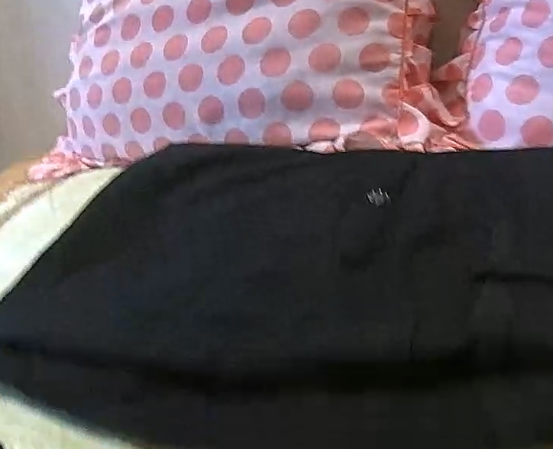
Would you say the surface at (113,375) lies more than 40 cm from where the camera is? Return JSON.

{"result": false}

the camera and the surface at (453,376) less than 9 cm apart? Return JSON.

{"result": false}

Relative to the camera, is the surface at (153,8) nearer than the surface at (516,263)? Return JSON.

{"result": false}

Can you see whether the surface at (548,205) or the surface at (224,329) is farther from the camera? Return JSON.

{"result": "surface at (548,205)"}

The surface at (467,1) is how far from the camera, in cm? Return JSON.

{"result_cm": 43.8}

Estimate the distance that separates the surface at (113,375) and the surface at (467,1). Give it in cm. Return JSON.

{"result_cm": 47.4}

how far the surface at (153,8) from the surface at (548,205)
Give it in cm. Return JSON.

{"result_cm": 42.8}

